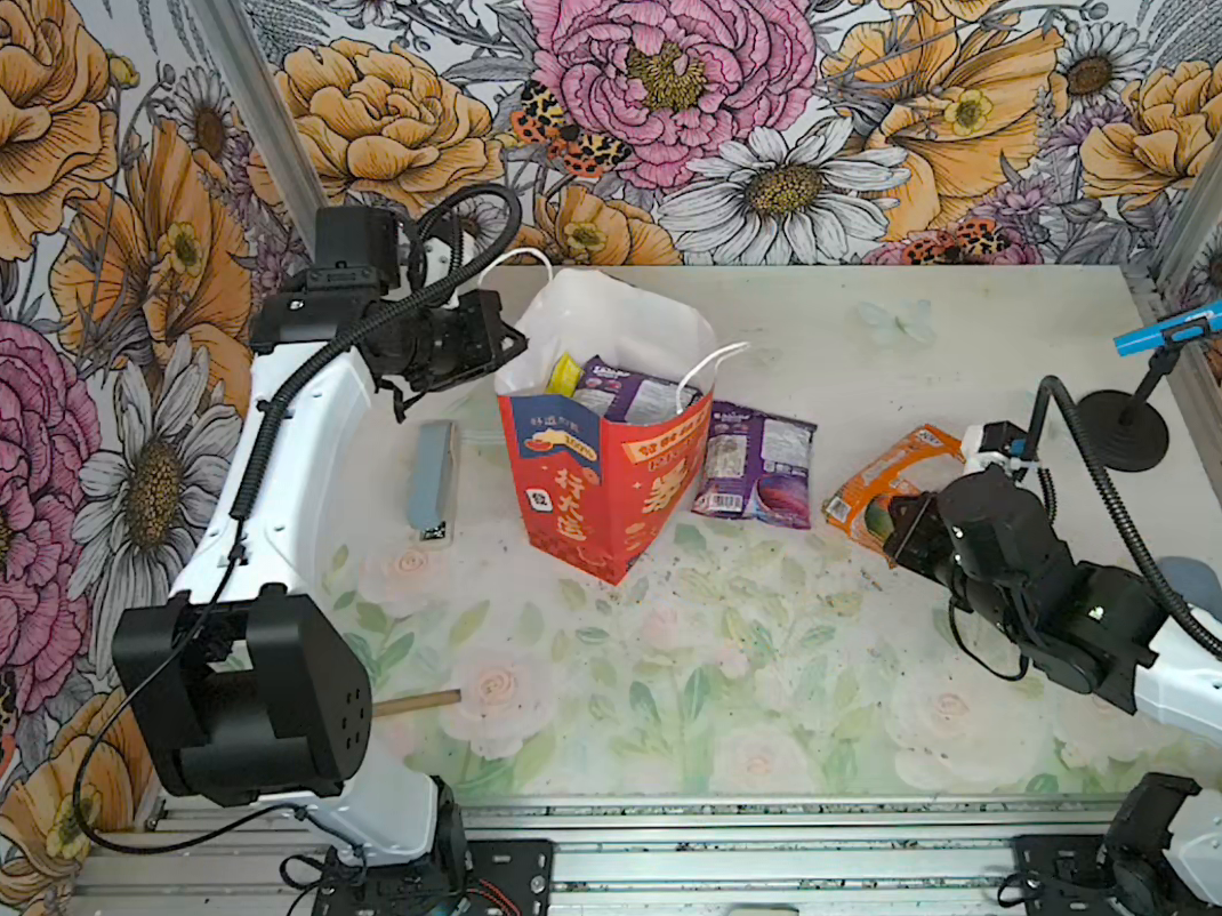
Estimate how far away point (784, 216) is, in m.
1.211
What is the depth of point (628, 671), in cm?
88.1
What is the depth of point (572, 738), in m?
0.839
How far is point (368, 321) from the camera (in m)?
0.585
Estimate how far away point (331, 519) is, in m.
0.519
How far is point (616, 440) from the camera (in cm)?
77.0
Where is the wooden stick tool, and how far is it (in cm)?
(427, 700), 86.6 cm
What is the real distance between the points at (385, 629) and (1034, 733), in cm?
66.4
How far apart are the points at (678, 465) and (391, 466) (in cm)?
39.8
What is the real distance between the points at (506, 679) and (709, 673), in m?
0.205
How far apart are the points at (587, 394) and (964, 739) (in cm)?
50.8
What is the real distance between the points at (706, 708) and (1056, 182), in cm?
80.7
